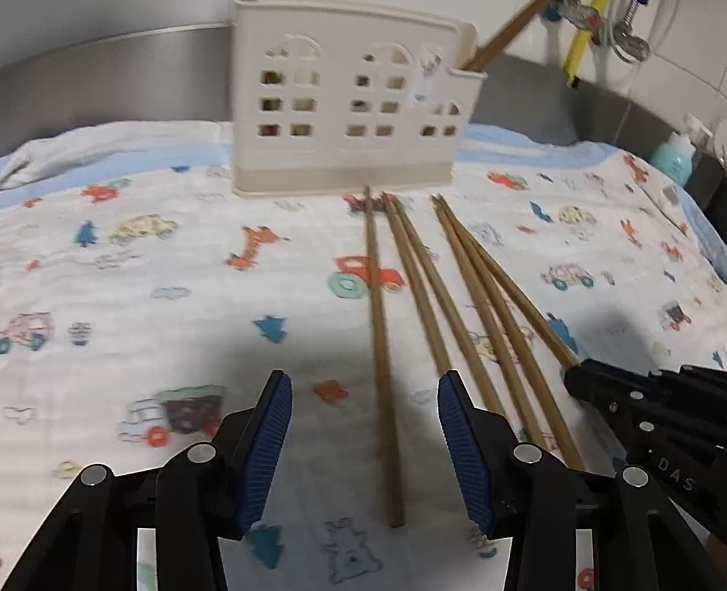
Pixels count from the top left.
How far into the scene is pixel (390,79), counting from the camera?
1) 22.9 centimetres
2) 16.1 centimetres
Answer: 1
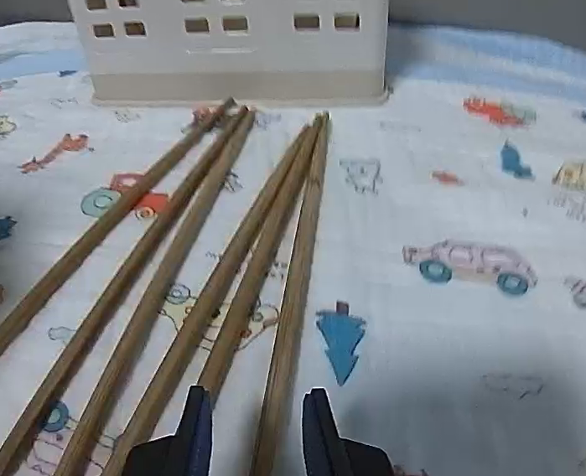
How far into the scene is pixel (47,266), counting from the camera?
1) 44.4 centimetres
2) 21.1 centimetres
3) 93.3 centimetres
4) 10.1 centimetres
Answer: 2
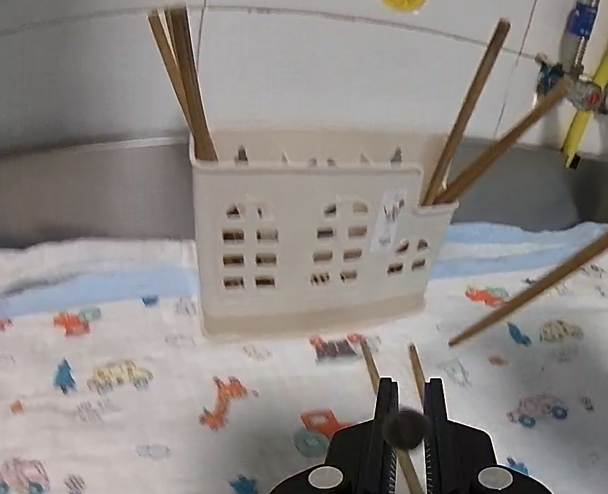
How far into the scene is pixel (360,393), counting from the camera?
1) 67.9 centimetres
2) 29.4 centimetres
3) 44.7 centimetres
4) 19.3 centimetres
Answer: 2
